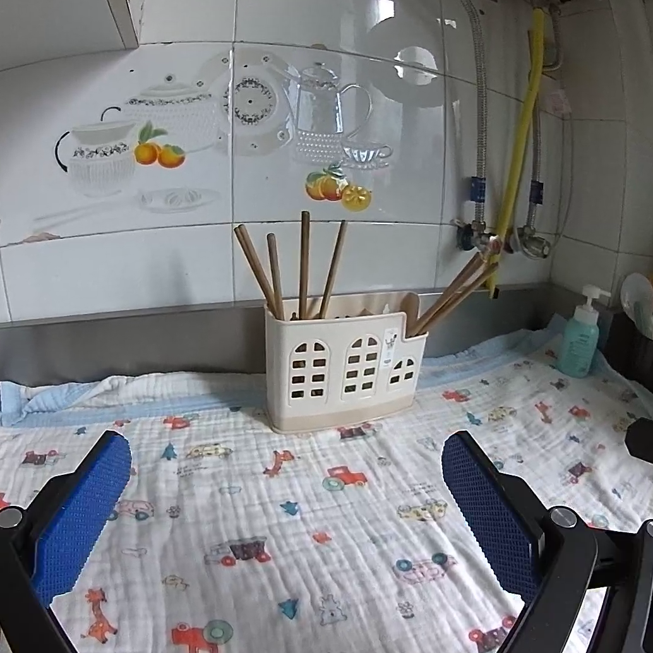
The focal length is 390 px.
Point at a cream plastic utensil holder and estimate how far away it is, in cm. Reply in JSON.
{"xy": [350, 367], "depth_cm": 43.0}
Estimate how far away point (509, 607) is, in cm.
20.9
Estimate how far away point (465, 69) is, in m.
0.495
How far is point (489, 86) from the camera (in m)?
0.514
